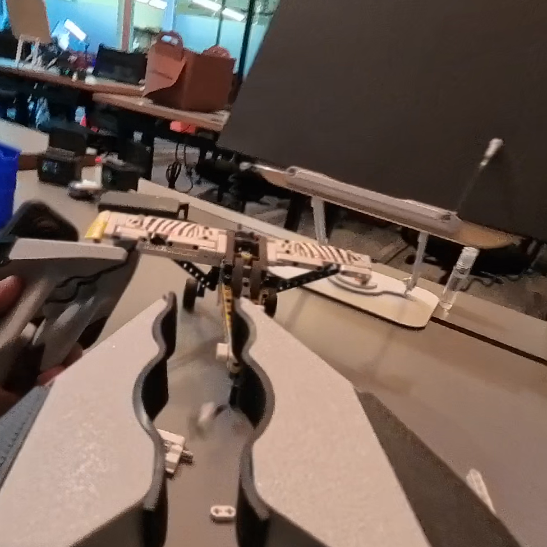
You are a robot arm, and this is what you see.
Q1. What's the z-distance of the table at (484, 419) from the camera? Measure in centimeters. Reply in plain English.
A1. Depth: 43.1cm.

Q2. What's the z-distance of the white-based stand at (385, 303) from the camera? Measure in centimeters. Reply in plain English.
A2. Depth: 64.1cm.

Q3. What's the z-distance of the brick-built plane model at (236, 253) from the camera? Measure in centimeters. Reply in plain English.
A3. Depth: 44.7cm.

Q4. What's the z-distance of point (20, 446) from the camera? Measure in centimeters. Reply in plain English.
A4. Depth: 7.0cm.

